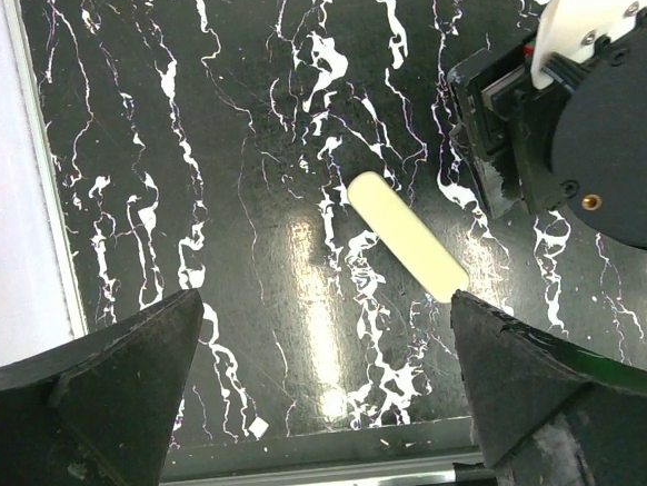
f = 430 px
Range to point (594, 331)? 32.5 cm
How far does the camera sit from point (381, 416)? 34.8 cm
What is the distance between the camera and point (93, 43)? 34.2 cm
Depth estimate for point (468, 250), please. 32.8 cm
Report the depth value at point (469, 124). 20.5 cm
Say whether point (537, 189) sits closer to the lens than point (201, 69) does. yes
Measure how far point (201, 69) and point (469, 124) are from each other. 22.4 cm
